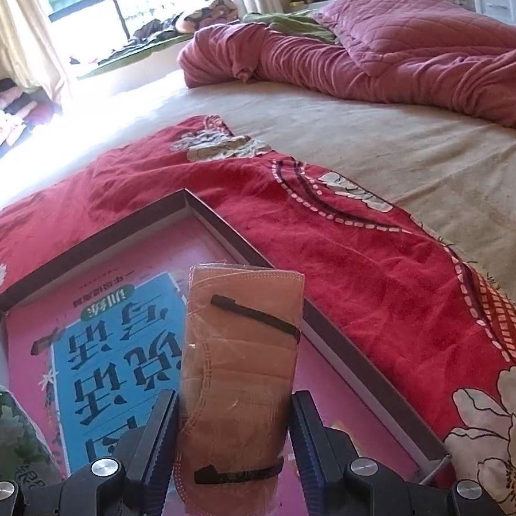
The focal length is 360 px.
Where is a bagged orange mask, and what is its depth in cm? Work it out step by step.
Pixel: (239, 350)
Edges: (180, 391), (289, 400)
Size in pixels = √((289 − 180)² + (400 − 391)²) = 109 px
True size ≈ 3.6 cm
Depth = focal length × true size / size in pixels = 360 × 3.6 / 109 = 11.9 cm
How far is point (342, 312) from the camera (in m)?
0.20
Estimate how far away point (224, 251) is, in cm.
27.3
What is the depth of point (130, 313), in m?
0.25
